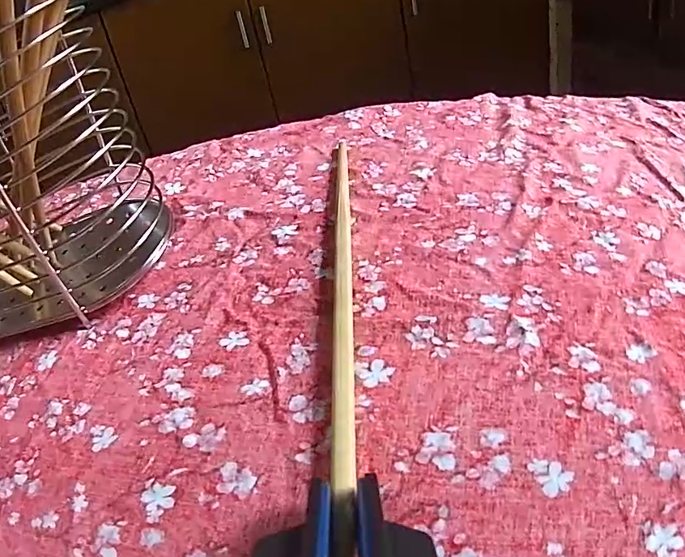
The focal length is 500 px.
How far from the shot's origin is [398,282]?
18.8 cm

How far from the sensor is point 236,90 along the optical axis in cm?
127.3

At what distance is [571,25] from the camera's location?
1.112m

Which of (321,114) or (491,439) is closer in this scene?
(491,439)

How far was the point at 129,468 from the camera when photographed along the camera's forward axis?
0.140 metres

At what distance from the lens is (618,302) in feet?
0.539

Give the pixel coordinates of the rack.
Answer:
[22, 232]

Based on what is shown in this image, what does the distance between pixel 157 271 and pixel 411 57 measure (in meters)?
1.241

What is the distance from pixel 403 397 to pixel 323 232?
0.314ft

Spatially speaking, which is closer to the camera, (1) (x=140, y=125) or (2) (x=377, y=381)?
(2) (x=377, y=381)

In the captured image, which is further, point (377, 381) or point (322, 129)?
point (322, 129)

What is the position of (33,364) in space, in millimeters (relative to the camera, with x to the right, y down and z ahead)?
(-137, 32, 188)

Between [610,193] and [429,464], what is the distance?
0.172 meters

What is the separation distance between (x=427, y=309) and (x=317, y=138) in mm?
163

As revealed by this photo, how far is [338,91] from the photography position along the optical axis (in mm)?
1314

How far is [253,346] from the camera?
17.3 cm

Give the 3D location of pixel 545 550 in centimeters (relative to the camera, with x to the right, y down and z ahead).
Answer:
(5.2, 6.6, 10.3)

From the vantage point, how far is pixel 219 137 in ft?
4.456
